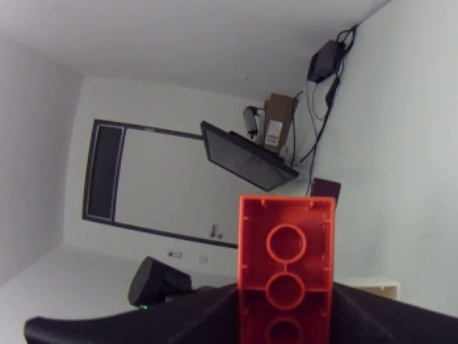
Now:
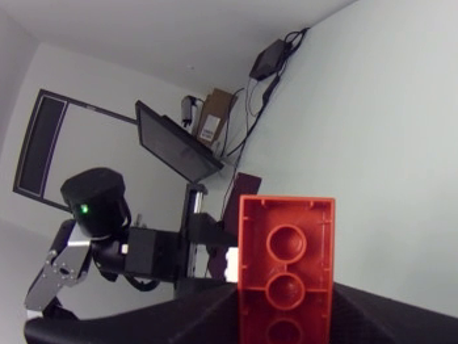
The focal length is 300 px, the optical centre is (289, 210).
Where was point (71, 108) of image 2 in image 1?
[129, 132]
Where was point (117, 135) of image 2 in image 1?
[182, 153]
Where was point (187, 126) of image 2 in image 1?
[253, 137]
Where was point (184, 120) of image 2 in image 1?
[250, 131]
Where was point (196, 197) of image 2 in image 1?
hidden
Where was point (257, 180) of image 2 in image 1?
[336, 185]
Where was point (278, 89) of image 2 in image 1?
[341, 90]
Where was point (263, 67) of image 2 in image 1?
[320, 69]
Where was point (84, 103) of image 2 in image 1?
[142, 126]
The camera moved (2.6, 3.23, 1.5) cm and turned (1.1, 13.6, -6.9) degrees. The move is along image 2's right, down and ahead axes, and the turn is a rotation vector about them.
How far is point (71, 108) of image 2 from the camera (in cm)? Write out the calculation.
In image 1: (129, 132)
Lens distortion: too large to triangulate
Depth by eye ~ 205.7 cm
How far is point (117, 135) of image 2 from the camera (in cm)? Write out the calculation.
In image 1: (182, 153)
Lens distortion: too large to triangulate
Depth by eye ~ 228.2 cm
